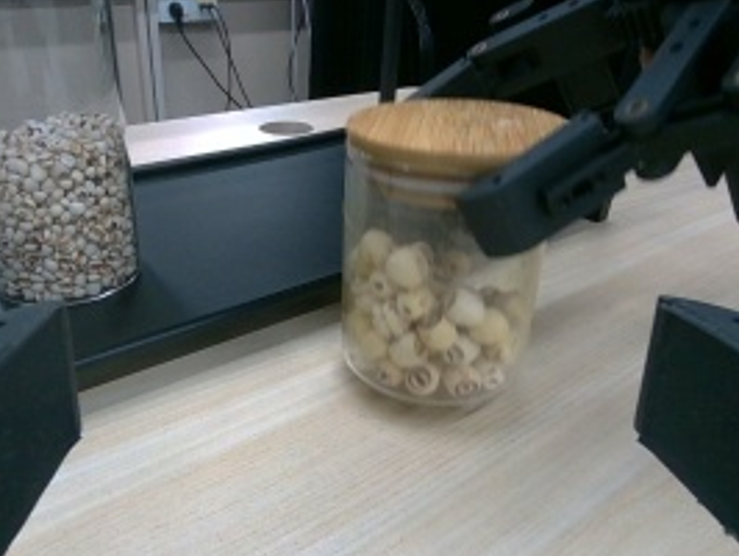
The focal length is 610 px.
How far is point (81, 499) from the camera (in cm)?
18.5
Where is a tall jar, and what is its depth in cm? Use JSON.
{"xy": [437, 301], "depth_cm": 19.5}
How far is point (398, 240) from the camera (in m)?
0.192
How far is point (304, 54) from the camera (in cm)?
200.1
